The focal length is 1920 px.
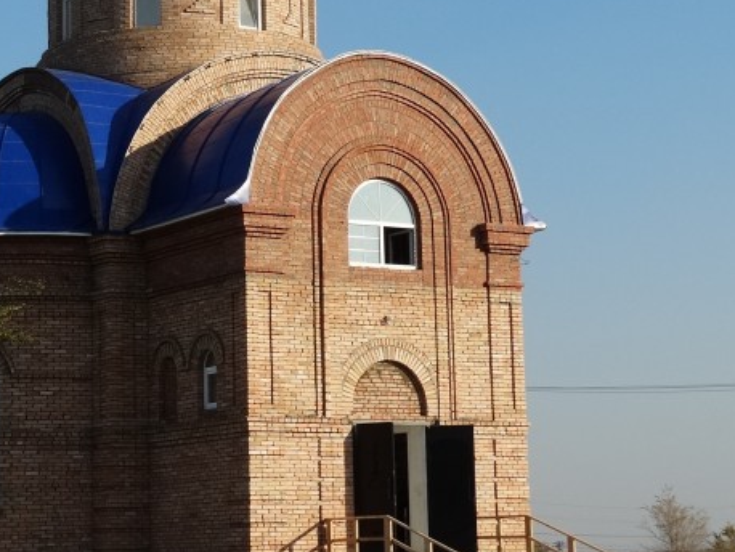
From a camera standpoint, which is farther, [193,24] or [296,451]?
[193,24]

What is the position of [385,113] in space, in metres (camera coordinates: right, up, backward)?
(0.23, 2.01, -23.68)

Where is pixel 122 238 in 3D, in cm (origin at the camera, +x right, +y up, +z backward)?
(-304, 46, -2374)

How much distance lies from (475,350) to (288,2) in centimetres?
633

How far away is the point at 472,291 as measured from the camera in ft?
78.6

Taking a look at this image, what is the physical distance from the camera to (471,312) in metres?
23.9

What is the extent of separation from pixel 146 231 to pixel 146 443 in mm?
2601

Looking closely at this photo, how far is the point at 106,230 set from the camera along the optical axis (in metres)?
23.8

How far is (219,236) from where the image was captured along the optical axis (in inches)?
888

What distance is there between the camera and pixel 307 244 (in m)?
22.7

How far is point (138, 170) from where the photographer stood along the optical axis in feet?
79.4

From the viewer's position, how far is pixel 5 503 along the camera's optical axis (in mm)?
23325

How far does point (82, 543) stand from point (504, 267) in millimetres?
6224

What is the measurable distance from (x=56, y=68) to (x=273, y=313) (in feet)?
22.9

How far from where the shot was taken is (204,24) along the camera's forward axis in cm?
2634

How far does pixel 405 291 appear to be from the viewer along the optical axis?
2343cm

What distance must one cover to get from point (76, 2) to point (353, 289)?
7.12 meters

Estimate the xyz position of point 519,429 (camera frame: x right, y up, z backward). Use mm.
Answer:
(1856, -1873, -23903)

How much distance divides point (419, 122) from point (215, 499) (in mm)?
5336
